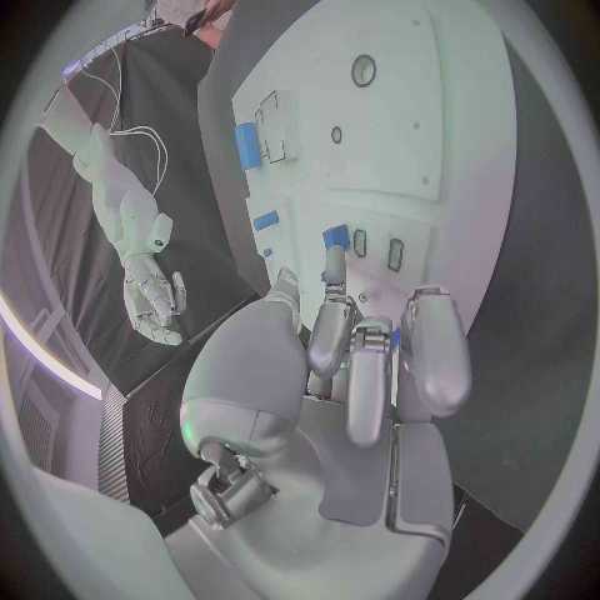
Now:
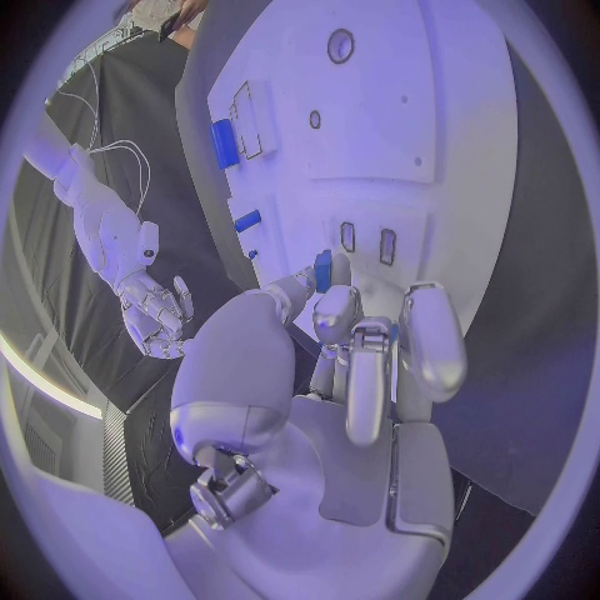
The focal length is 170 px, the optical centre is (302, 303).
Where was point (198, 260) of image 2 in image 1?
[209, 255]
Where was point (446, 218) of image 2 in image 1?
[448, 232]
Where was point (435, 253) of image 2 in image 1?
[438, 263]
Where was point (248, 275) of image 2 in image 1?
[259, 273]
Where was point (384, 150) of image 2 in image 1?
[396, 169]
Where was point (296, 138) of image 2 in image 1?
[318, 149]
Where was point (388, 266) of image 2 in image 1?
[395, 272]
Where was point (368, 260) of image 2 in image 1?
[377, 265]
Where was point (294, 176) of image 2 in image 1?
[313, 184]
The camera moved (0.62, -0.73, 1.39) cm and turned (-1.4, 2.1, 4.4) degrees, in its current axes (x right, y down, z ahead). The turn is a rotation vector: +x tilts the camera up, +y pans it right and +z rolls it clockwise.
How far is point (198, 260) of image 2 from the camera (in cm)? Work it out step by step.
In image 1: (209, 255)
Lens distortion: too large to triangulate
Depth by eye ~ 102.9 cm
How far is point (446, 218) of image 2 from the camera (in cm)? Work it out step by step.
In image 1: (448, 232)
Lens distortion: too large to triangulate
Depth by eye ~ 8.0 cm
